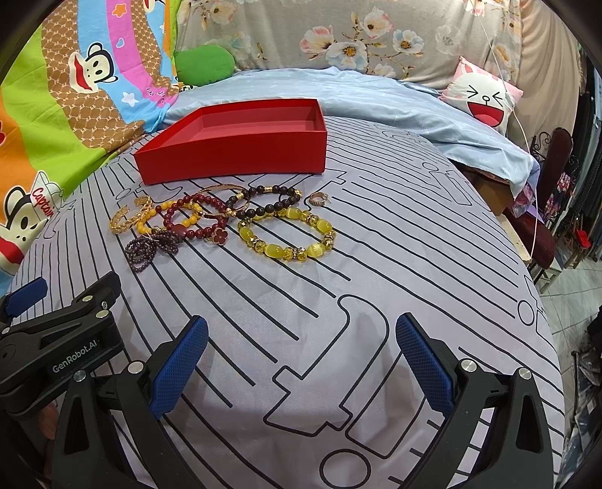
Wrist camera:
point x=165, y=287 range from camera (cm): 15.2
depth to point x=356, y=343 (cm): 12.7
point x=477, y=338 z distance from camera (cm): 12.2
